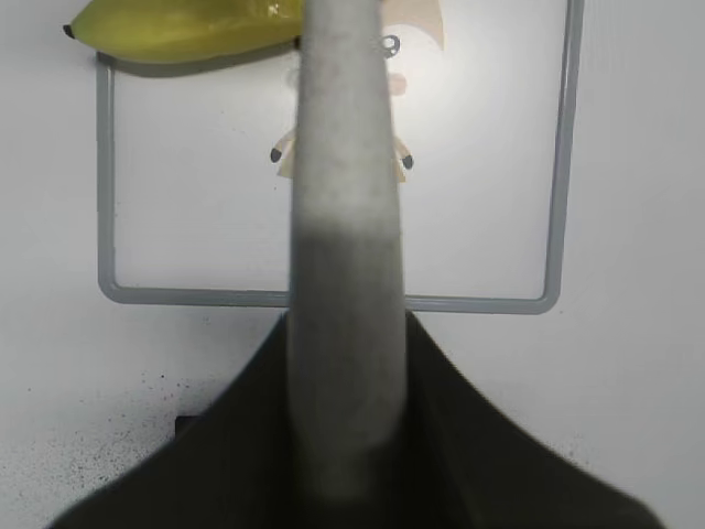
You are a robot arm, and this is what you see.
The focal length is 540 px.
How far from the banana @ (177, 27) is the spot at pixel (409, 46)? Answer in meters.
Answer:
0.100
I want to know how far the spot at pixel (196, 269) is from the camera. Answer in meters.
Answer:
0.257
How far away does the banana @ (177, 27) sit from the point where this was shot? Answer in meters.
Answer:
0.213
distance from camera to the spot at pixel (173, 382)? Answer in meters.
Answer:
0.269
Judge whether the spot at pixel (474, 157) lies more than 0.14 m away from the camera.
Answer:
yep
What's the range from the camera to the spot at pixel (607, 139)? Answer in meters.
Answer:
0.259
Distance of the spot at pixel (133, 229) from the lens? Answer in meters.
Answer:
0.254
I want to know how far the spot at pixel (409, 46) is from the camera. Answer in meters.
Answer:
0.246
